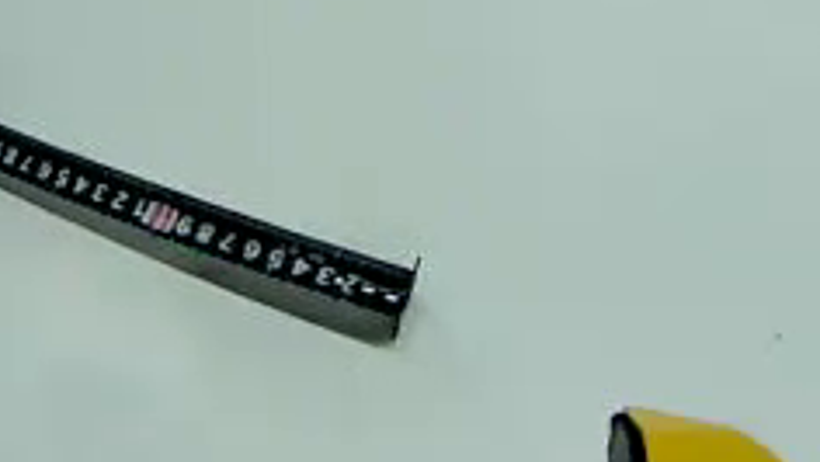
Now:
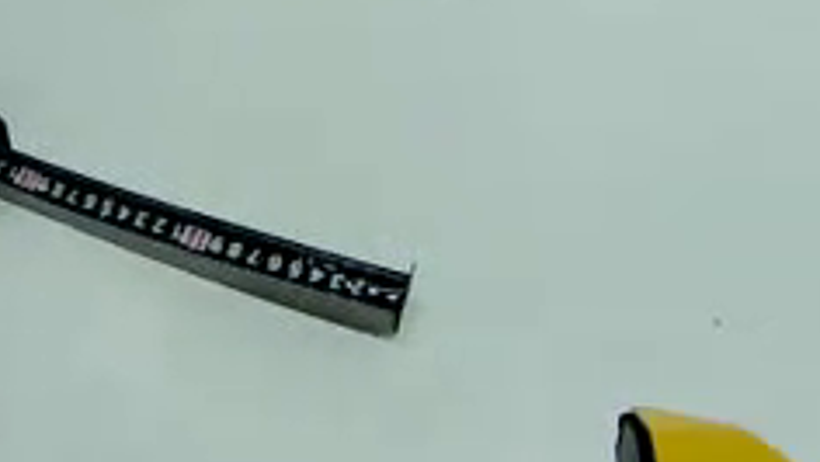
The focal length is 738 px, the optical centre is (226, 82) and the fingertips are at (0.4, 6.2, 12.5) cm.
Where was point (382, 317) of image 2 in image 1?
[378, 321]
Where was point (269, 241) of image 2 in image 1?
[247, 224]
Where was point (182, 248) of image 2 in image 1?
[144, 228]
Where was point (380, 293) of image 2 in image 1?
[376, 292]
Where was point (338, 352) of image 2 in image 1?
[332, 351]
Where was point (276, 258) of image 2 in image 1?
[253, 245]
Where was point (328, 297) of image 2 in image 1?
[313, 294]
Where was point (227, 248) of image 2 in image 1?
[196, 230]
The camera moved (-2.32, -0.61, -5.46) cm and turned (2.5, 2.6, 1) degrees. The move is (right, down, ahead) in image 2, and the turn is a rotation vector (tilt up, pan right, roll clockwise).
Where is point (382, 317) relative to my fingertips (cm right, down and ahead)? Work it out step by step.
In image 1: (378, 321)
Lens distortion: small
Corrected for the turn = (378, 321) rotated by (-2.5, -2.6, -1) degrees = (350, 352)
Disparity in y = 352 − 317 = 35 px
Pixels from centre = 352 − 82 = 270 px
Depth = (focal length × move down − pixels from centre × move ahead) / disparity = (738 × (-0.61) − 270 × (-5.46)) / 35 = (-450.18 − (-1474.2)) / 35 = 1024.02 / 35 = 29.3 cm
Right of the camera ≈ 6.5 cm
Down from the camera ≈ 9.9 cm
From the fingertips = (right, down, depth) − fingertips = (6.5, 9.9, 29.3) − (0.4, 6.2, 12.5) = (6.1, 3.7, 16.8) cm
Between the fingers? no
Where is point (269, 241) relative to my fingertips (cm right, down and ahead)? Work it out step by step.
In image 1: (247, 224)
Lens distortion: small
Corrected for the turn = (247, 224) rotated by (-2.5, -2.6, -1) degrees = (216, 258)
Disparity in x = 216 − 269 = -53 px
Pixels from centre = 216 − 226 = -10 px
Depth = (focal length × move right − pixels from centre × move ahead) / disparity = (738 × (-2.32) − (-10) × (-5.46)) / (-53) = (-1712.16 − 54.6) / (-53) = -1766.76 / (-53) = 33.3 cm
Right of the camera ≈ 2.0 cm
Down from the camera ≈ 7.3 cm
From the fingertips = (right, down, depth) − fingertips = (2.0, 7.3, 33.3) − (0.4, 6.2, 12.5) = (1.6, 1.1, 20.8) cm
Between the fingers? no
